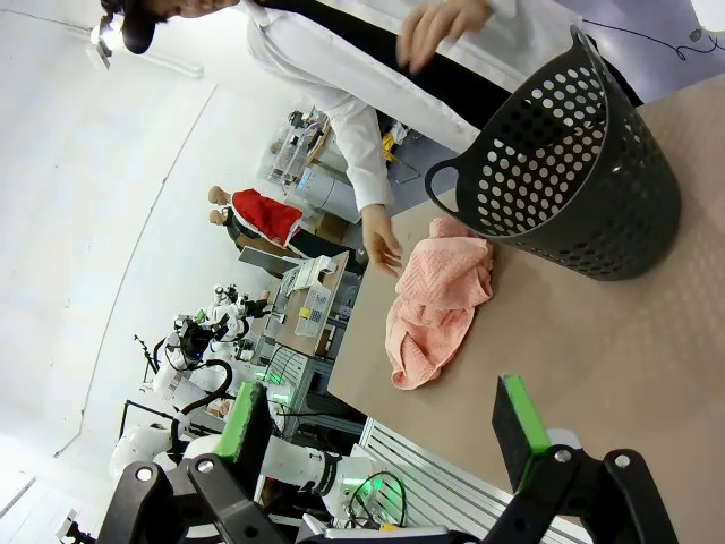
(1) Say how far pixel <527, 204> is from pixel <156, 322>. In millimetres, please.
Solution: About 4030 mm
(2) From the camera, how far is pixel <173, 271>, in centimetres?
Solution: About 385.7 cm
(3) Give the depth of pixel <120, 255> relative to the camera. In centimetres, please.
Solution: About 361.3 cm
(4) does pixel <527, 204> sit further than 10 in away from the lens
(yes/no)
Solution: Yes
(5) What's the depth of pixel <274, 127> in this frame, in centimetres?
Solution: About 438.0 cm
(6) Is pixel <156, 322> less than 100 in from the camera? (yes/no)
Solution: No
